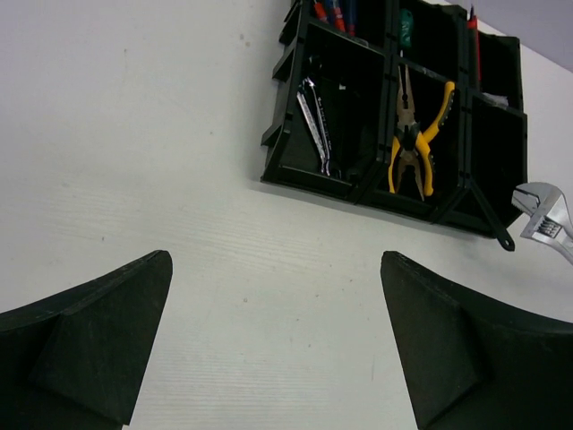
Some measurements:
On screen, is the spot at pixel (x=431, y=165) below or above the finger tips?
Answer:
Above.
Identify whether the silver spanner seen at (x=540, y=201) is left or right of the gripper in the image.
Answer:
Right.
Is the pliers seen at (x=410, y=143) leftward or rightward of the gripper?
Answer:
Right.
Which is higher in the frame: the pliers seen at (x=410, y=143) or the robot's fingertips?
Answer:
The pliers seen at (x=410, y=143).
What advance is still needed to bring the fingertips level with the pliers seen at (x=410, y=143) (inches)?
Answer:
10.5 in.
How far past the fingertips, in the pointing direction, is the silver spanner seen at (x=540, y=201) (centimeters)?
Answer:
19.2 cm.
